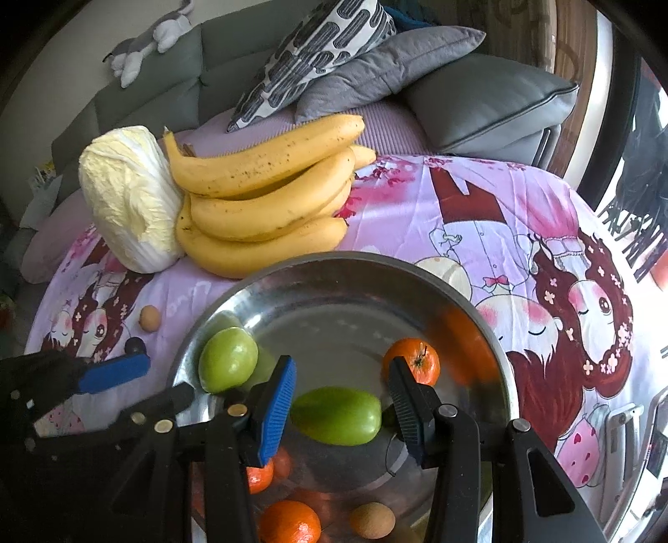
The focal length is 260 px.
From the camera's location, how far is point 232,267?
0.222 m

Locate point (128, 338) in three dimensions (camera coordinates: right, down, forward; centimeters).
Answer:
(-23.6, 5.0, 21.3)

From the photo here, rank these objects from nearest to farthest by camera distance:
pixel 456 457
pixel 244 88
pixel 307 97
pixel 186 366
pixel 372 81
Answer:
pixel 456 457, pixel 186 366, pixel 372 81, pixel 307 97, pixel 244 88

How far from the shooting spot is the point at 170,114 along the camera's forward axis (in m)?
0.706

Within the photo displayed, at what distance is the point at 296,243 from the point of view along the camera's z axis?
0.224 metres

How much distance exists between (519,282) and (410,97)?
0.435 metres

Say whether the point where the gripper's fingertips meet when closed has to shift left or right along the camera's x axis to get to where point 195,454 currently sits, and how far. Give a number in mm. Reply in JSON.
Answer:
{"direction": "left", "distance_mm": 48}

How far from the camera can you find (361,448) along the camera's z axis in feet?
0.483

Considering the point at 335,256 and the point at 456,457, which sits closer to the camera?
the point at 456,457

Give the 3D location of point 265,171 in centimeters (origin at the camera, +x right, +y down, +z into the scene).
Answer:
(-6.0, -10.1, 18.8)

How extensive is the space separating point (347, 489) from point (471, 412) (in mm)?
96

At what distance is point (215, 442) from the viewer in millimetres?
61

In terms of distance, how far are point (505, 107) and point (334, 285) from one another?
38.6 cm

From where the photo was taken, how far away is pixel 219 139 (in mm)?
447

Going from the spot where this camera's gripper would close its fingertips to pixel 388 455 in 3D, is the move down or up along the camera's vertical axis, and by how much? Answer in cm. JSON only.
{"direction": "down", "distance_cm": 7.0}

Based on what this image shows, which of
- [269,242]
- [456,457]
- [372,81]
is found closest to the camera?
[456,457]

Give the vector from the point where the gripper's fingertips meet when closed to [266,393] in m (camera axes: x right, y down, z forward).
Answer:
(-0.028, 0.001, -0.039)

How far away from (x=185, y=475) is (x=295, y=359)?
13.2 centimetres

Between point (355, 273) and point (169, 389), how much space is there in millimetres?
150

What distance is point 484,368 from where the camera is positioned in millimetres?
143

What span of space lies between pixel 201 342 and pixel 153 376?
0.268ft

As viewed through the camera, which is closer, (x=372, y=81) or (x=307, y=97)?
(x=372, y=81)

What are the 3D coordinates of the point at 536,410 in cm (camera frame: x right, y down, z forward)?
(14.7, 8.7, 13.4)

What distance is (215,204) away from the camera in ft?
0.655

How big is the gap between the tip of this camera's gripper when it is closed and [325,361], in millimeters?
57

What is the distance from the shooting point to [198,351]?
17.1 centimetres

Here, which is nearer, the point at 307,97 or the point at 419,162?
the point at 419,162
